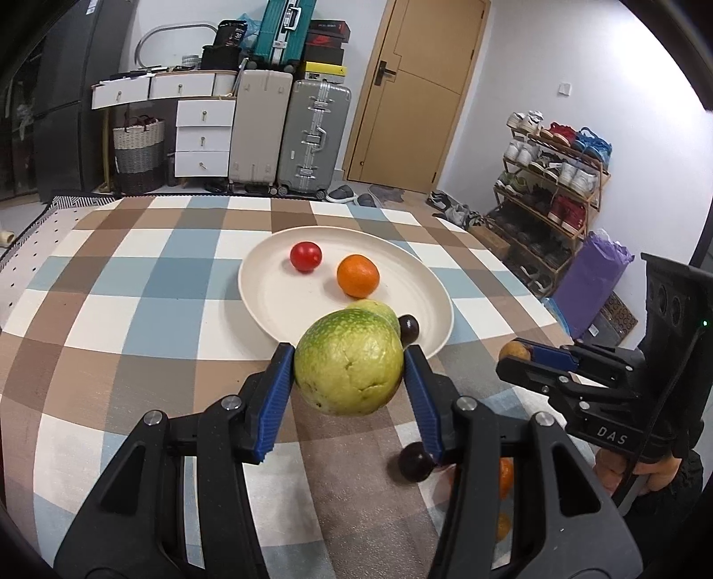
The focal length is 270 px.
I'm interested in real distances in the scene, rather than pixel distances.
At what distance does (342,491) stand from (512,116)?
1.90 metres

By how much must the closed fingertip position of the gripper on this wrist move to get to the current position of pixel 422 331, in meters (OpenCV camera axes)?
(0.068, 0.013, 0.113)

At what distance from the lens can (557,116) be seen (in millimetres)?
1155

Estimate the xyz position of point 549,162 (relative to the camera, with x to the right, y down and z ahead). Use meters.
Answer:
(1.100, -0.639, 1.107)

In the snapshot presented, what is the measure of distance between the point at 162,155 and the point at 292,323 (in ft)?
5.71

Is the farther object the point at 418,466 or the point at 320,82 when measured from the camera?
the point at 320,82

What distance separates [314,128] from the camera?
1.39m

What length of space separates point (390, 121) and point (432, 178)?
0.71 meters

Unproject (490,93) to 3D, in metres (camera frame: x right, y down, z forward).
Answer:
(1.192, -1.556, 1.681)

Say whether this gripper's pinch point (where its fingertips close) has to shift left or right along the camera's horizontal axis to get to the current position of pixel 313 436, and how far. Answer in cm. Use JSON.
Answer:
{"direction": "left", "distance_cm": 2.2}

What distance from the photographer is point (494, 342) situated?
26.2cm

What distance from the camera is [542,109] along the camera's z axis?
125.3cm

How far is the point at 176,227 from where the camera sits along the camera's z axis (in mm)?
295

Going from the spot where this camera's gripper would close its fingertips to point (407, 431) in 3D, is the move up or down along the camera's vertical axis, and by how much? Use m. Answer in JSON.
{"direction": "down", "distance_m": 0.070}

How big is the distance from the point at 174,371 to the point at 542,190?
1788 millimetres

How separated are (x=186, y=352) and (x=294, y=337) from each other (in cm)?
8.6

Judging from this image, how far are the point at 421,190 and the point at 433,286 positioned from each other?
7.906 feet

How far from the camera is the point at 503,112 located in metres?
1.60

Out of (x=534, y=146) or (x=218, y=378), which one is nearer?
(x=218, y=378)

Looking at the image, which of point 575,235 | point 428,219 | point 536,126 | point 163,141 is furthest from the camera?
point 163,141

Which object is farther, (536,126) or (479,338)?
(536,126)

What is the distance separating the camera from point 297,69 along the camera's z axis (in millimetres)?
1266

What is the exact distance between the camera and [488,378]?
8.61 inches

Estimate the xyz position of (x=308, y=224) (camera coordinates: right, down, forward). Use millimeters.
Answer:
(-56, -76, 375)

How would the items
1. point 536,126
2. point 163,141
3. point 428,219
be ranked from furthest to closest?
point 163,141
point 536,126
point 428,219

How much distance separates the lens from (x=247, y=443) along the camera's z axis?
64 mm

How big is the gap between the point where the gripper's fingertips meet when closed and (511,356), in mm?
115
